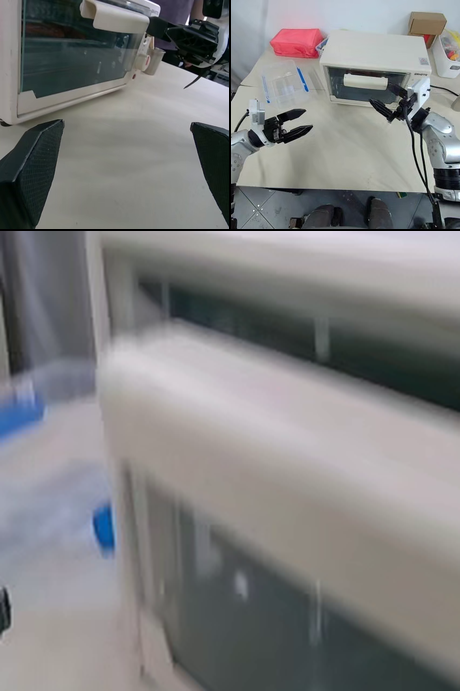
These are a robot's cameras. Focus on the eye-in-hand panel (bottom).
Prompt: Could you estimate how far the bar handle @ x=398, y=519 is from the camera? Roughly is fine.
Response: The distance between the lens and the bar handle @ x=398, y=519 is 12 cm.

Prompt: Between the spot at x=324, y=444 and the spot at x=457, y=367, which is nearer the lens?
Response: Depth-wise, of the spot at x=457, y=367 and the spot at x=324, y=444, the nearer is the spot at x=324, y=444.

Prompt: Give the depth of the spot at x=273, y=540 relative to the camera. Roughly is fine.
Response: In camera coordinates, the spot at x=273, y=540 has a depth of 15 cm.

